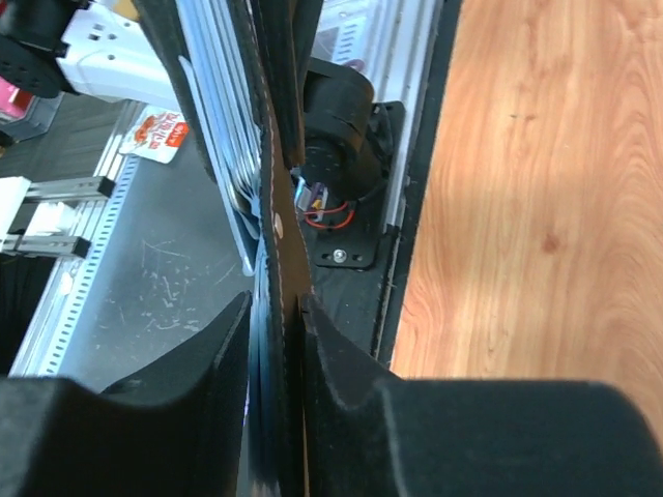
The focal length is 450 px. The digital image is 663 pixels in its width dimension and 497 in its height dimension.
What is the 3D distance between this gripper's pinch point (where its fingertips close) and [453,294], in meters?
0.280

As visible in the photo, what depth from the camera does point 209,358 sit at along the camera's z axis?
0.288ft

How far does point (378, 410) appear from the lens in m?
0.033

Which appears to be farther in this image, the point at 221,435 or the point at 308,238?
the point at 308,238

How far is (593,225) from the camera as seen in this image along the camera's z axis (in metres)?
0.371

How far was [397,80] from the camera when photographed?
0.528m

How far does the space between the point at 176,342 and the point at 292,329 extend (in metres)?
0.452

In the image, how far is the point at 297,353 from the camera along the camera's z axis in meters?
0.113

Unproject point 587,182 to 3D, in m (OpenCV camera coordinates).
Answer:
(0.212, -0.055, 0.386)

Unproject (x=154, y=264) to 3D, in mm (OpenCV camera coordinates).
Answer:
(-243, 22, 594)

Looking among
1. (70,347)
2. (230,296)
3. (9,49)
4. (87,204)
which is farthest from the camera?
(87,204)

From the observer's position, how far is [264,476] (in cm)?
10.4

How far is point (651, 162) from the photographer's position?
37.1 centimetres

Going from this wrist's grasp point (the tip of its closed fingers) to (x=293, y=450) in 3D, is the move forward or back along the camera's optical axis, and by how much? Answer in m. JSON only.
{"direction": "back", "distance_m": 0.046}

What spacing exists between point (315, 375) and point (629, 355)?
0.328 metres

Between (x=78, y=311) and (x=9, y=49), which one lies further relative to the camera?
(x=78, y=311)

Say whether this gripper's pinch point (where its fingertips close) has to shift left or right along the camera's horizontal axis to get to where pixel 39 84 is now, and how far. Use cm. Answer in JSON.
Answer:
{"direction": "left", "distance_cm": 22.8}

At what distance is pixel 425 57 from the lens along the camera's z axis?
0.528 meters

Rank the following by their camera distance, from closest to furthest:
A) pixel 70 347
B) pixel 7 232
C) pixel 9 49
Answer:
pixel 9 49 → pixel 70 347 → pixel 7 232

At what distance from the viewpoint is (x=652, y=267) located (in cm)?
34.3

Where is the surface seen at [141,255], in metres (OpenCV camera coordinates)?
(-0.272, 0.010, 0.615)

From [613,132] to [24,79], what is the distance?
0.499m

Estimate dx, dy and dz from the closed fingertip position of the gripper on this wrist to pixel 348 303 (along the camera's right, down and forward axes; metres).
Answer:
(0.034, 0.036, 0.292)

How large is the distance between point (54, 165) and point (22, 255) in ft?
7.535

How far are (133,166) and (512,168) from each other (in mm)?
579

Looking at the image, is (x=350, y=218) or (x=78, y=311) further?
(x=78, y=311)

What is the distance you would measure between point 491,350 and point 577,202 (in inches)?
5.60
